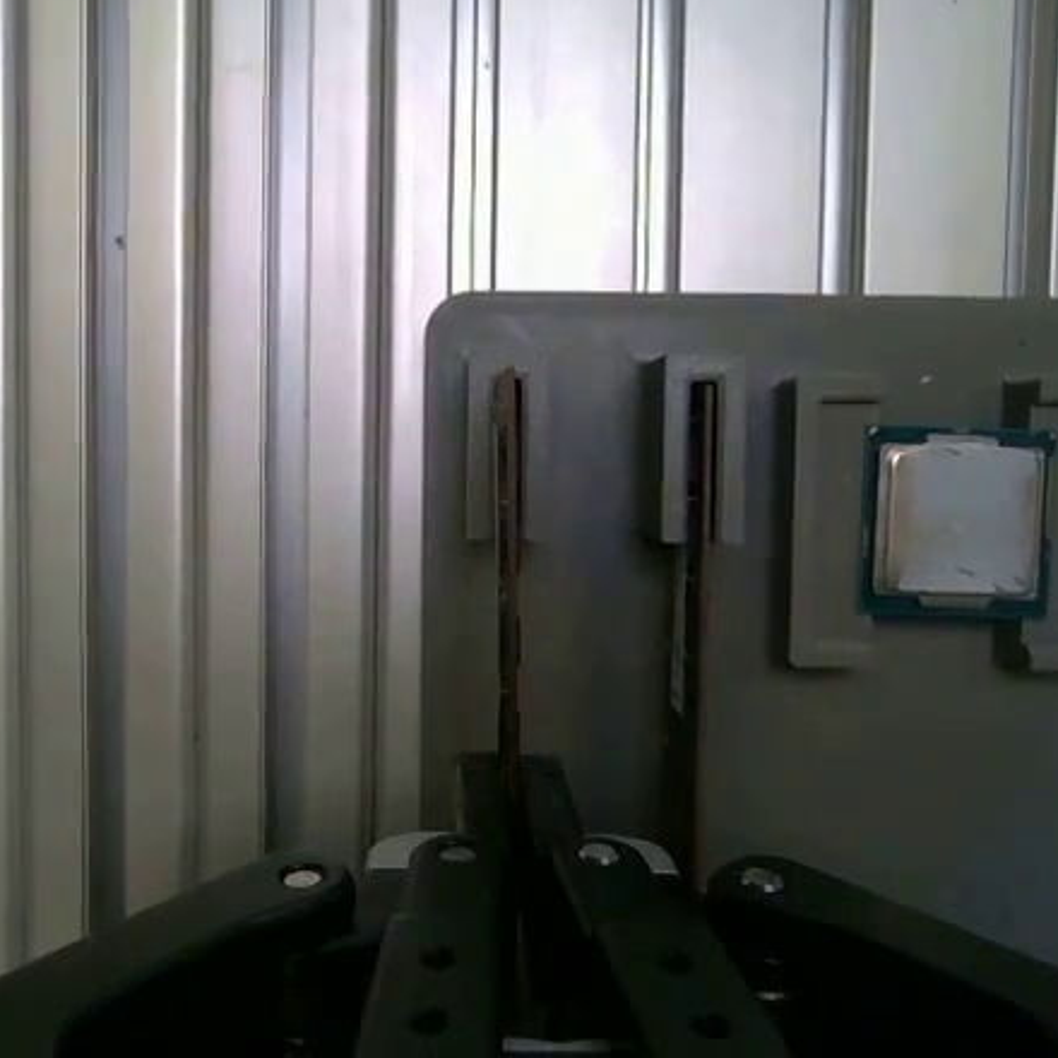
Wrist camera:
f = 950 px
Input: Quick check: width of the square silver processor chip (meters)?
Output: 0.032 metres
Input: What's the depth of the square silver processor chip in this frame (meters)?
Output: 0.182 metres
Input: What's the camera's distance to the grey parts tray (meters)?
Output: 0.196 metres
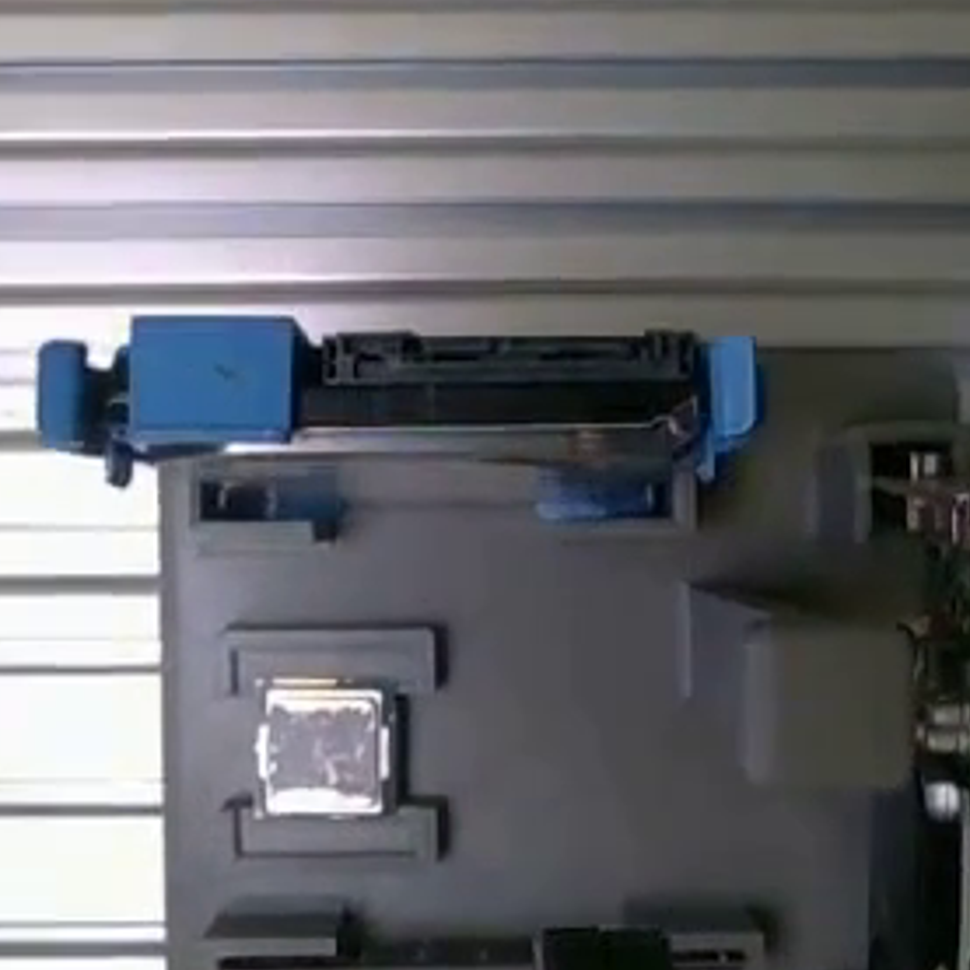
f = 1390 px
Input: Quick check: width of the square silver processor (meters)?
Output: 0.035 metres
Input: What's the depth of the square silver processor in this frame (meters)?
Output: 0.361 metres
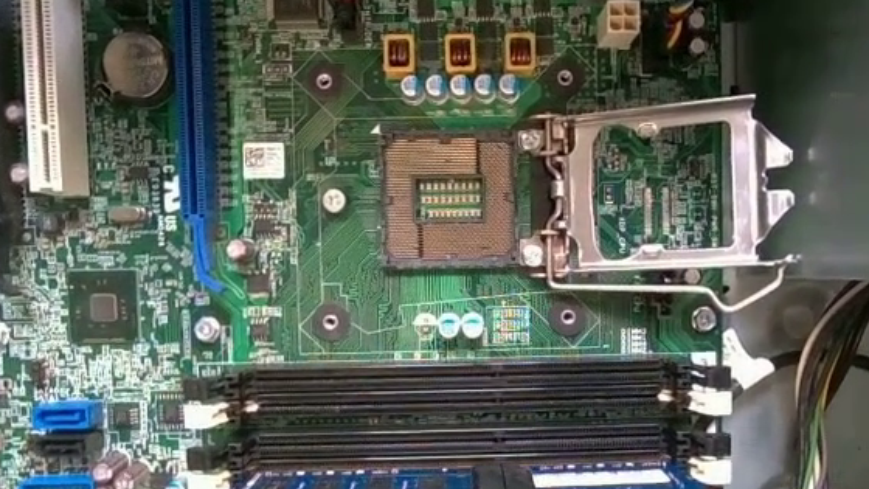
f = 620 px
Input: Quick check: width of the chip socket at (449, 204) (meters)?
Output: 0.040 metres
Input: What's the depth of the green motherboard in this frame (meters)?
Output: 0.194 metres
